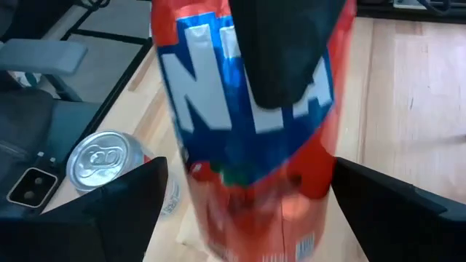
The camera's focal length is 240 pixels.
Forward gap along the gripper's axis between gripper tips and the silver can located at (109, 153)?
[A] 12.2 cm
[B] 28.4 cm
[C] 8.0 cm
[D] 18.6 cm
[C]
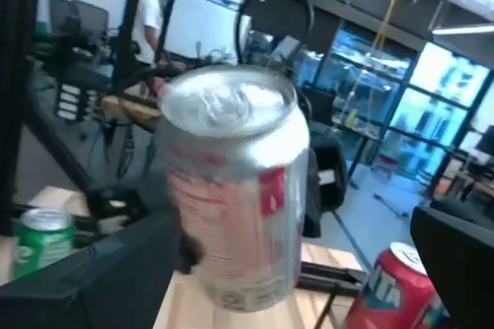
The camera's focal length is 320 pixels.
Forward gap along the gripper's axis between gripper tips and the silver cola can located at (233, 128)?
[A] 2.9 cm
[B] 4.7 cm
[A]
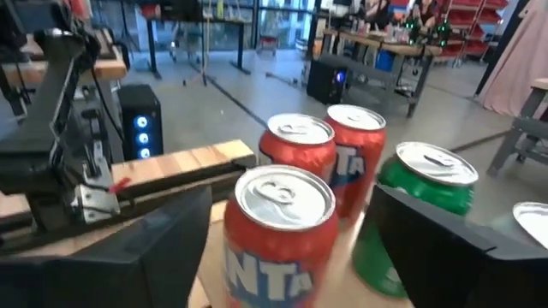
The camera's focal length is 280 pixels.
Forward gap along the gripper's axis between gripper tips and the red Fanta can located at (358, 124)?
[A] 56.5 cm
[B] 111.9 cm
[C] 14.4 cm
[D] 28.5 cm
[C]
